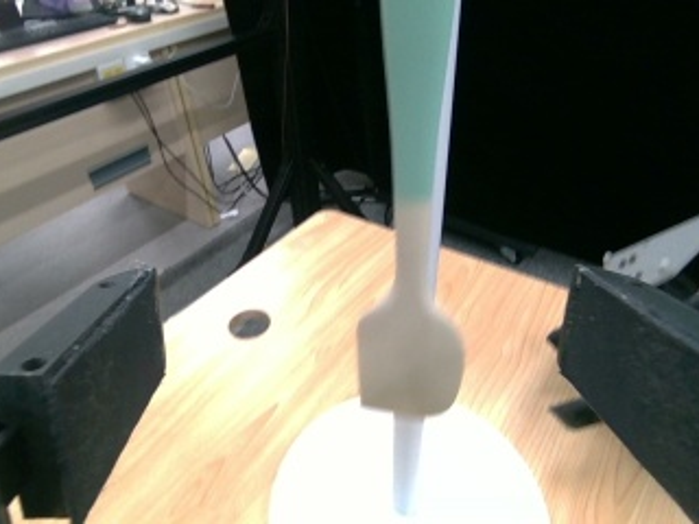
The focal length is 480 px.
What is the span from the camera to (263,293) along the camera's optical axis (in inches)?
22.93

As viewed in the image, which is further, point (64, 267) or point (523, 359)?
point (64, 267)

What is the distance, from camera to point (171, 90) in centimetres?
146.4

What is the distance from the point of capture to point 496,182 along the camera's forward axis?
1.382 metres

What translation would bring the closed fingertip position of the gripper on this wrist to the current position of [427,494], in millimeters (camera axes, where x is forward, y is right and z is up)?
(261, 60, -174)

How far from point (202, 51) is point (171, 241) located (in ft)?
2.544

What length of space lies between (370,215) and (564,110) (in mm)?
794

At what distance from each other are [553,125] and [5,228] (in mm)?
1441

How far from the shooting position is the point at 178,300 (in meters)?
1.463

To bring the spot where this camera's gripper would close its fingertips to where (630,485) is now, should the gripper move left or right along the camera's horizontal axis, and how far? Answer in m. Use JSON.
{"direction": "right", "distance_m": 0.217}

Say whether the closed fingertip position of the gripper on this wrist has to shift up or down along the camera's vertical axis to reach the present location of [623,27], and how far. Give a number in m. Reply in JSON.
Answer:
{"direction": "up", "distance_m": 0.483}

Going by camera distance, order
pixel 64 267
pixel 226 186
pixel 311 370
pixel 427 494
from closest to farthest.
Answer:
pixel 427 494 → pixel 311 370 → pixel 64 267 → pixel 226 186

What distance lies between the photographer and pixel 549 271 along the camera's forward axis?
4.890 ft

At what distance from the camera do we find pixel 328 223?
0.699 meters

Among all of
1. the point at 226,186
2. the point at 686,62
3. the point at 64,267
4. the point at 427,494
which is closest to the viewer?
the point at 427,494

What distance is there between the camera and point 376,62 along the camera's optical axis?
1.427 m

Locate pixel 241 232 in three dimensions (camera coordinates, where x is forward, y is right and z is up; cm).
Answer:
(173.6, -40.4, 10.9)

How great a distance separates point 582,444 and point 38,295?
163.5cm

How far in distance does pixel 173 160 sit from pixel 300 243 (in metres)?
1.104

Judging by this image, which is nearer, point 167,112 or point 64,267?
point 167,112

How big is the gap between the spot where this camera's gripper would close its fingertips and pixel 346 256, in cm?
52.0

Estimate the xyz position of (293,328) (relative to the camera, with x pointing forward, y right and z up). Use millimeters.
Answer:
(533, -64, -75)

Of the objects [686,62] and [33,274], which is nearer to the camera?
[686,62]

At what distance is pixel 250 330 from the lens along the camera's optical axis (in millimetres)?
532

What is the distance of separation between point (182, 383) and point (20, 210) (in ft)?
3.484

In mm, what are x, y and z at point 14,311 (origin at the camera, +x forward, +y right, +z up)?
(1437, -1082, -159)

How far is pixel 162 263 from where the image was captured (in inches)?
63.28
